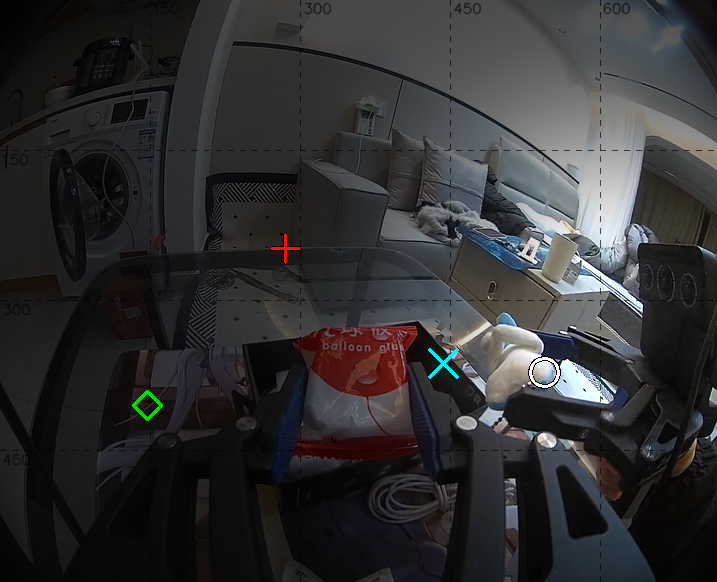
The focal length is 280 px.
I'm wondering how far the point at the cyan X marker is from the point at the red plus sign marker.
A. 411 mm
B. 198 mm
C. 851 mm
A
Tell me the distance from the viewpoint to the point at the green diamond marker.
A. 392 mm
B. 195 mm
B
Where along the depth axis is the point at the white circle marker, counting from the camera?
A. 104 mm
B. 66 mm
A
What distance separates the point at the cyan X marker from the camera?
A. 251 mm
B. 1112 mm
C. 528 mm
A
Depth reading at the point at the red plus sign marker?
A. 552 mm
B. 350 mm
A
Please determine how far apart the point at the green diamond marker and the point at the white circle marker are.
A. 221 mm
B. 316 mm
B
